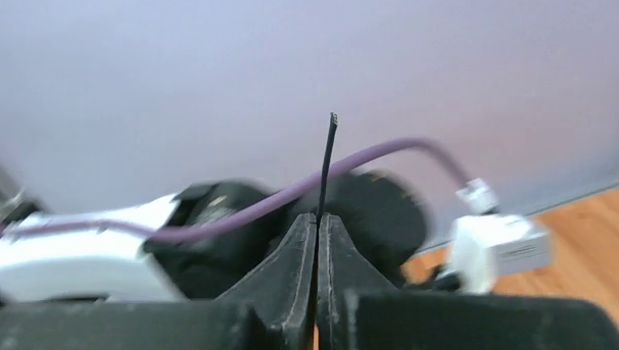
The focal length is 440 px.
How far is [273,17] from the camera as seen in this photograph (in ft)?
1.881

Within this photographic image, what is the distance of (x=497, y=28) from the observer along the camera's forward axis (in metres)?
0.631

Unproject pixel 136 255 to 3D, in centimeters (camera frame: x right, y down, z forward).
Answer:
(-11.1, 5.2, 28.4)

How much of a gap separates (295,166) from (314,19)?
0.757 ft

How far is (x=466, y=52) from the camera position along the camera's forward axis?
64.3 cm

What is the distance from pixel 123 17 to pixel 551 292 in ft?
2.353

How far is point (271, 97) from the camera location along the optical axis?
2.080 ft

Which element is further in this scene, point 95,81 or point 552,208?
point 552,208

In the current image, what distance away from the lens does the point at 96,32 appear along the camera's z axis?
54.8 centimetres

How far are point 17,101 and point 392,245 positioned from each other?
0.568 m

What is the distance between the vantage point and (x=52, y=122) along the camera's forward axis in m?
0.603

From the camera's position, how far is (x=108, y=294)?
0.323 meters

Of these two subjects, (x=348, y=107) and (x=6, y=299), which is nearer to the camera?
(x=6, y=299)

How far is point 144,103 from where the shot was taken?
1.997 feet

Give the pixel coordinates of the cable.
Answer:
(328, 162)

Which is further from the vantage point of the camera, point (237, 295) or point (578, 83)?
point (578, 83)

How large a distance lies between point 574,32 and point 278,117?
0.467 m

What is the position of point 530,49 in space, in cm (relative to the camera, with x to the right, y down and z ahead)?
(33.6, -19.1, 65.7)
